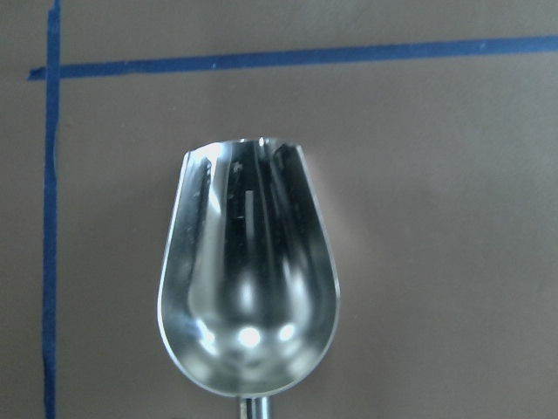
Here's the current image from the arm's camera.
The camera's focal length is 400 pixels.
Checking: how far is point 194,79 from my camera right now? Roughly 10.6 in.
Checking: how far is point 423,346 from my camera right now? Roughly 9.7 in.
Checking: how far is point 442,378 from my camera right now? Roughly 9.7 in.
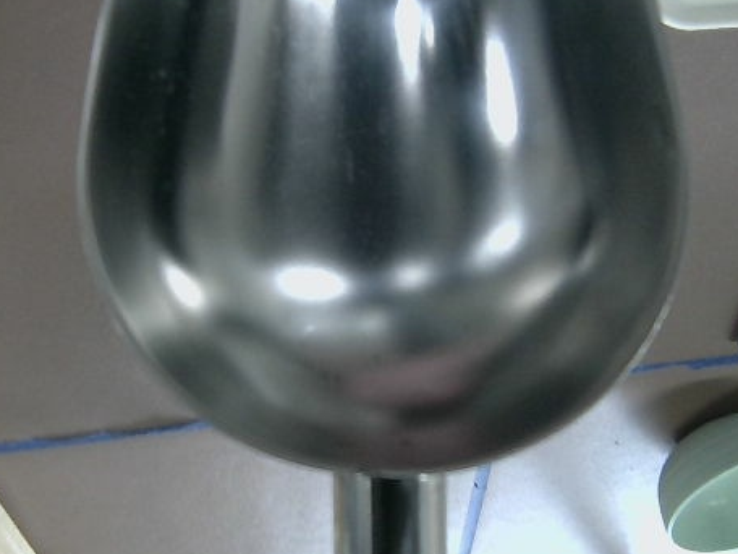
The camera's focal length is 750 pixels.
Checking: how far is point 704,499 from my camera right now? Roughly 23.1 in.
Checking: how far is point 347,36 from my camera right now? Roughly 4.4 in.
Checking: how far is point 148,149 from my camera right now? Roughly 4.3 in.
